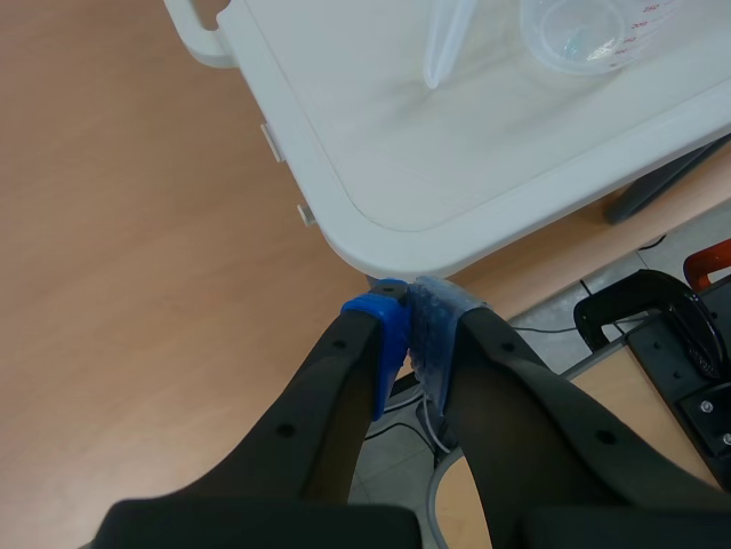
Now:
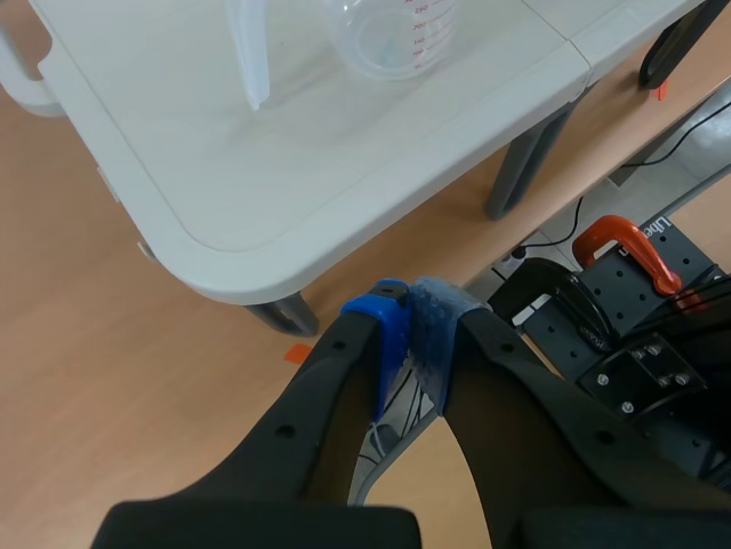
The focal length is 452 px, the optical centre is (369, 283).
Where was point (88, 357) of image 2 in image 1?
[192, 297]
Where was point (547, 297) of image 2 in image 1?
[657, 312]
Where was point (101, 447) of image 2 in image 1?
[196, 383]
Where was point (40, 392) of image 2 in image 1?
[147, 323]
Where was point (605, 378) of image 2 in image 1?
[710, 405]
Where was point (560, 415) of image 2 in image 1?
on the gripper
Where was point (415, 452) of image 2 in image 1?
hidden
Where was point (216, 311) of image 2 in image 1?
[317, 272]
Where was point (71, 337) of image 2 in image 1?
[178, 276]
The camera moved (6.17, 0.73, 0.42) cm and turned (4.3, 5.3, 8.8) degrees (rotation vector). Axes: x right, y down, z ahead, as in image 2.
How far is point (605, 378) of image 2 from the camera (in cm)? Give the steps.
Match in image 1: (710, 405)
Lens distortion: small
Without the rotation = (710, 405) rotated by (-4.3, -5.3, -8.8) degrees = (670, 384)
Disparity in x = 670 - 605 = 65 px
Pixels from centre = 670 - 369 = 301 px
Depth = (focal length · move right - pixels from centre · move ahead) / disparity = (452 · 6.17 - 301 · 0.42) / 65 = (2788.84 - 126.42) / 65 = 2662.42 / 65 = 41.0 cm
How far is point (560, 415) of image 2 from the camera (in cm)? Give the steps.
Match in image 1: it moves with the camera, so can't triangulate
Depth by eye ≈ 7.1 cm
